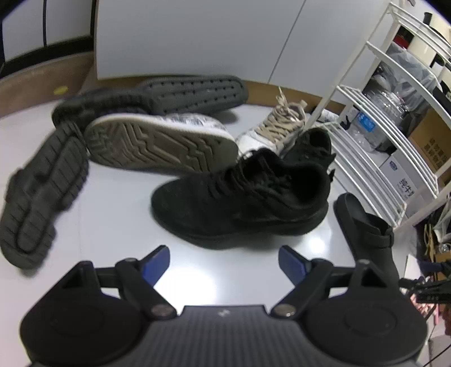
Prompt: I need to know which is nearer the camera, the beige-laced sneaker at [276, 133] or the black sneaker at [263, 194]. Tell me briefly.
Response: Going with the black sneaker.

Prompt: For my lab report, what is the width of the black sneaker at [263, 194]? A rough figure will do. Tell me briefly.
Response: Around 11 cm, I'd say.

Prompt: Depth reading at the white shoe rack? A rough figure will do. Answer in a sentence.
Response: It's about 64 cm away.

